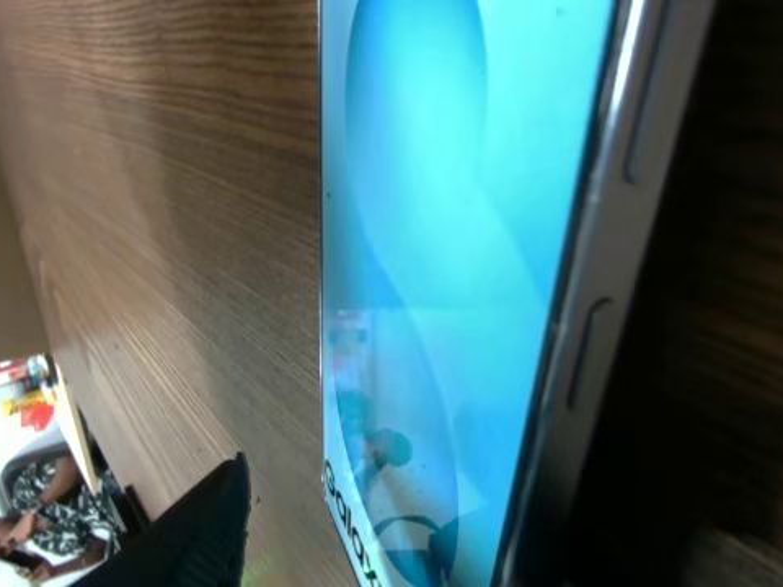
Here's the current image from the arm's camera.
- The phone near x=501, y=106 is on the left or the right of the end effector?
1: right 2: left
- 1
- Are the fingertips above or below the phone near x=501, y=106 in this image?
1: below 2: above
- 1
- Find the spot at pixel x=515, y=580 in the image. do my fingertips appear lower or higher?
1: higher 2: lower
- 1
